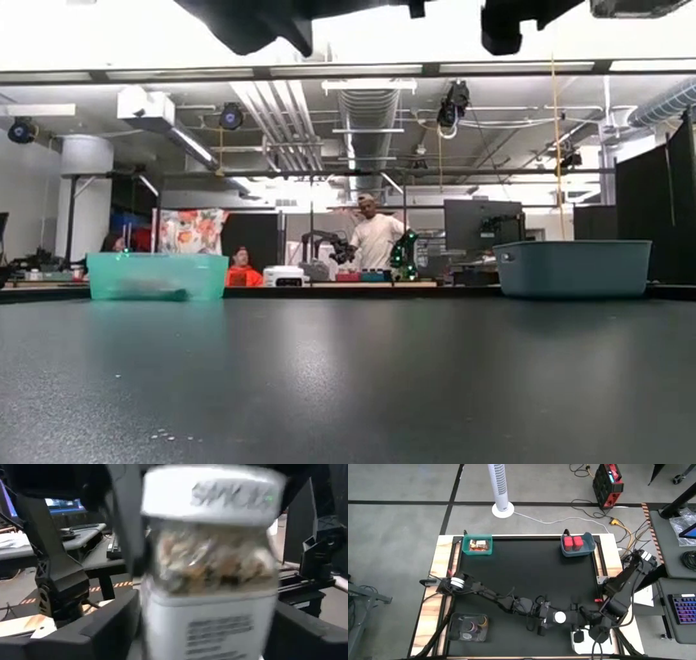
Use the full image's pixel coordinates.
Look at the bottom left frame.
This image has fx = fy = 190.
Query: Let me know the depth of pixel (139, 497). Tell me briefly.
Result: 81 mm from the camera.
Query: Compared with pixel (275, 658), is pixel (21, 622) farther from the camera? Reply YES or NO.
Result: YES
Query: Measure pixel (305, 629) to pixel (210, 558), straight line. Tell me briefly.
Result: About 38 mm, straight-line.
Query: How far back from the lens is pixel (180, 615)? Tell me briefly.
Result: About 66 mm from the camera.
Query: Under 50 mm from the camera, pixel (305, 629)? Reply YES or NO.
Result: NO
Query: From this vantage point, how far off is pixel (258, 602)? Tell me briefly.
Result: Approximately 71 mm.
